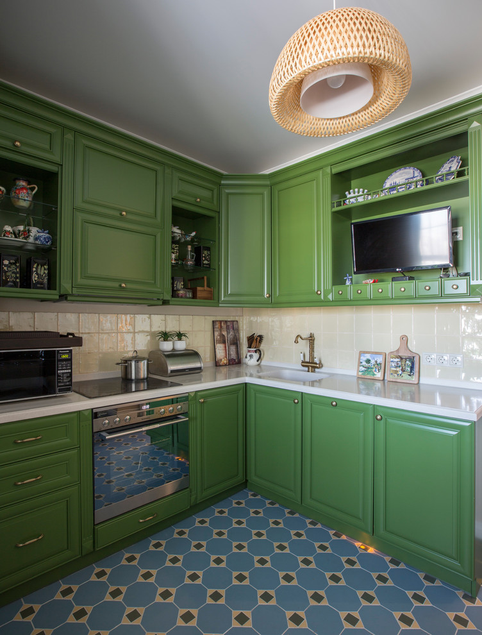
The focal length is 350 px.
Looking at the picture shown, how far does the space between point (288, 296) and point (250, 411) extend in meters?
0.92

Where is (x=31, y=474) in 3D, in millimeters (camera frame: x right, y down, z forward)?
(-970, 724, 1625)

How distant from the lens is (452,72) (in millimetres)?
1846

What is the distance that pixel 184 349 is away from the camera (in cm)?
275

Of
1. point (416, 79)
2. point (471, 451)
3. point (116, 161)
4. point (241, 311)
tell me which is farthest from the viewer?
point (241, 311)

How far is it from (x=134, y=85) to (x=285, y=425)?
222 centimetres

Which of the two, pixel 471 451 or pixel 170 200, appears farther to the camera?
pixel 170 200

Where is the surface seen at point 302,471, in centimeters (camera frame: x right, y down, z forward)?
(40, 99, 225)

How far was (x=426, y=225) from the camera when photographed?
2.11m

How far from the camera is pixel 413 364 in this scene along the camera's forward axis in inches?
89.8

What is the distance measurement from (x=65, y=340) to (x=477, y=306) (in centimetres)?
233

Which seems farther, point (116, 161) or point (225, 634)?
point (116, 161)

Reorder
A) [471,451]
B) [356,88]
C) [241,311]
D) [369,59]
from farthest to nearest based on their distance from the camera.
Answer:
[241,311] > [471,451] > [356,88] > [369,59]

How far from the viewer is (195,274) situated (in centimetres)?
296

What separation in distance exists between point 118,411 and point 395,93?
6.15 ft

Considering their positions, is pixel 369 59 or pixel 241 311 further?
pixel 241 311

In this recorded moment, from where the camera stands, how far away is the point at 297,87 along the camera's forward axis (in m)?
1.27

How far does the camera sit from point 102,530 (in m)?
1.85

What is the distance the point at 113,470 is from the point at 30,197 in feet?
5.19

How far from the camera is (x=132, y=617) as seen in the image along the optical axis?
1.51 meters

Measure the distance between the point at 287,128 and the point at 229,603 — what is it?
81.8 inches

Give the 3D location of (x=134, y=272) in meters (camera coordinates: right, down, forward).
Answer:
(-0.70, -0.30, 2.33)

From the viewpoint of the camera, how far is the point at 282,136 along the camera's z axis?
97.1 inches
